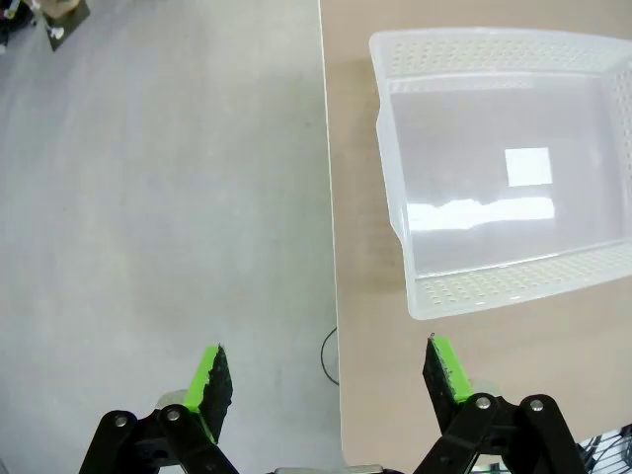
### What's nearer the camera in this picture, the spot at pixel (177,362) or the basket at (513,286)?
the basket at (513,286)

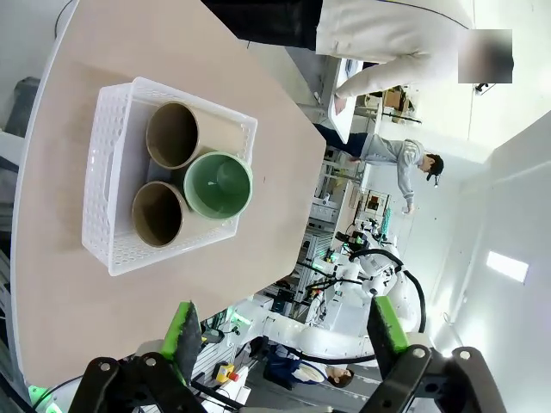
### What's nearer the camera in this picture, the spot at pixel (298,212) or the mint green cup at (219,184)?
the mint green cup at (219,184)

